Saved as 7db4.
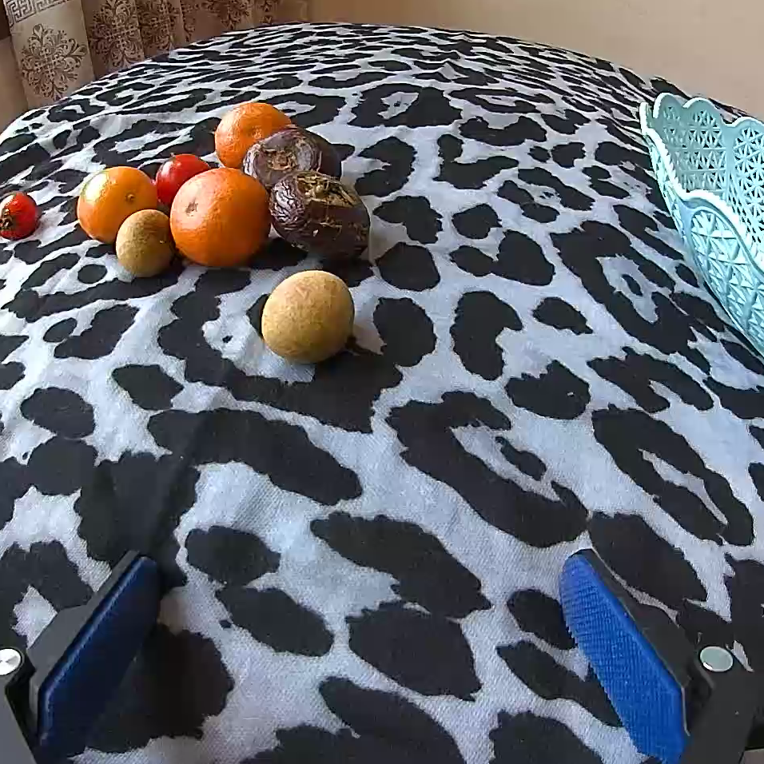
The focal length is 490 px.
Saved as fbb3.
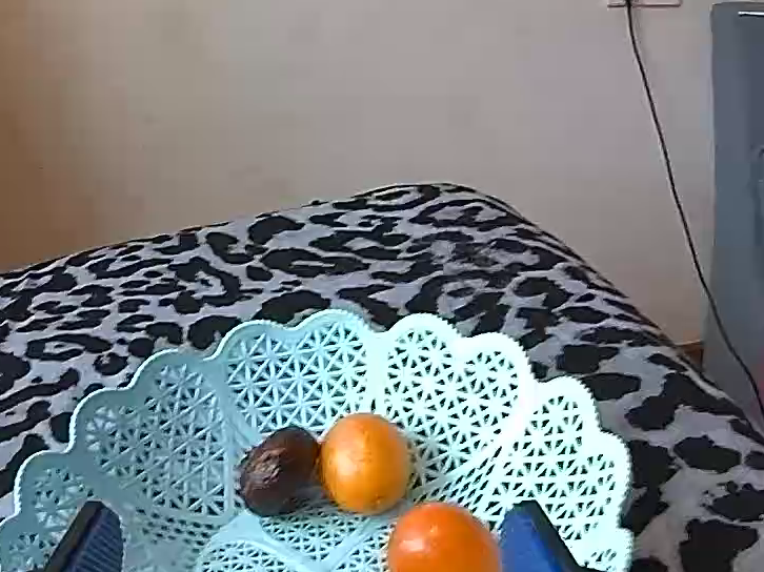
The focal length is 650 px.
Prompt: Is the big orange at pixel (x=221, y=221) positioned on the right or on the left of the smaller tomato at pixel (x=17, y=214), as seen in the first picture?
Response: Right

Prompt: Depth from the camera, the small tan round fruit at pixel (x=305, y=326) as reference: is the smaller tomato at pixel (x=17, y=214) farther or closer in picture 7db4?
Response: Farther

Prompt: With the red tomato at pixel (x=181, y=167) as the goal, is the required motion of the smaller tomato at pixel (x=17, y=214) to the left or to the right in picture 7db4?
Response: Right

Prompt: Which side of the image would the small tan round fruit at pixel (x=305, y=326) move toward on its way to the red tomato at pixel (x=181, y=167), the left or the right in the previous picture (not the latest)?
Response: Left

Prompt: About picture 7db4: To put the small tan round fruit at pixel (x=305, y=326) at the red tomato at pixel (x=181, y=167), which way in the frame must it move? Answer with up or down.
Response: Up

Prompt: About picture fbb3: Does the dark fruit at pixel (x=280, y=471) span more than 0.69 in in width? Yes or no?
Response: Yes

